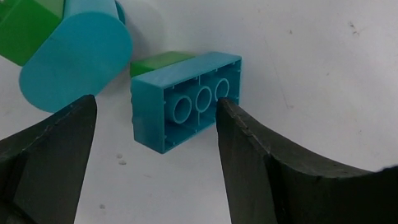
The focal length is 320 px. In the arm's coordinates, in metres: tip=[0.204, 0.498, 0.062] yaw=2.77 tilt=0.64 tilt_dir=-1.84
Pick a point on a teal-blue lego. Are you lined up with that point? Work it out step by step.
Teal-blue lego: at (184, 99)
Going straight down, the gripper lands at: (154, 104)
Offset right in the picture: about 0.014 m
Offset up in the picture: about 0.002 m
Picture right, in the arm's axes = (cos(yaw), sin(yaw)) = (cos(2.77), sin(2.77)) = (-0.932, 0.363)
Picture up, in the arm's axes = (-sin(yaw), cos(yaw)) = (-0.363, -0.932)
Move = offset right * picture right + offset up * picture up = 0.014 * (-0.932, 0.363) + 0.002 * (-0.363, -0.932) = (-0.014, 0.003) m
Goal = tip + move = (0.204, 0.498) + (-0.014, 0.003) = (0.190, 0.501) m
Distance to move = sqrt((-0.014)^2 + 0.003^2) = 0.014 m
Lined up (within 0.02 m)? 0.014 < 0.02, so yes
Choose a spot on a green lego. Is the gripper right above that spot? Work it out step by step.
Green lego: at (159, 62)
Going straight down, the gripper lands at: (154, 104)
Offset right in the picture: about 0.000 m
Offset up in the picture: about 0.014 m
Picture right, in the arm's axes = (cos(yaw), sin(yaw)) = (cos(2.77), sin(2.77)) = (-0.932, 0.363)
Picture up, in the arm's axes = (-sin(yaw), cos(yaw)) = (-0.363, -0.932)
Move = offset right * picture right + offset up * picture up = 0.000 * (-0.932, 0.363) + 0.014 * (-0.363, -0.932) = (-0.005, -0.013) m
Goal = tip + move = (0.204, 0.498) + (-0.005, -0.013) = (0.199, 0.485) m
Distance to move = sqrt((-0.005)^2 + (-0.013)^2) = 0.014 m
Lined up (within 0.02 m)? 0.014 < 0.02, so yes
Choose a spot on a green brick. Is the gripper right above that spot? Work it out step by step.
Green brick: at (20, 20)
Going straight down, the gripper lands at: (154, 104)
Offset right in the picture: about -0.058 m
Offset up in the picture: about 0.039 m
Picture right, in the arm's axes = (cos(yaw), sin(yaw)) = (cos(2.77), sin(2.77)) = (-0.932, 0.363)
Picture up, in the arm's axes = (-sin(yaw), cos(yaw)) = (-0.363, -0.932)
Move = offset right * picture right + offset up * picture up = -0.058 * (-0.932, 0.363) + 0.039 * (-0.363, -0.932) = (0.040, -0.057) m
Goal = tip + move = (0.204, 0.498) + (0.040, -0.057) = (0.244, 0.441) m
Distance to move = sqrt(0.040^2 + (-0.057)^2) = 0.070 m
Lined up (within 0.02 m)? 0.070 >= 0.02, so no
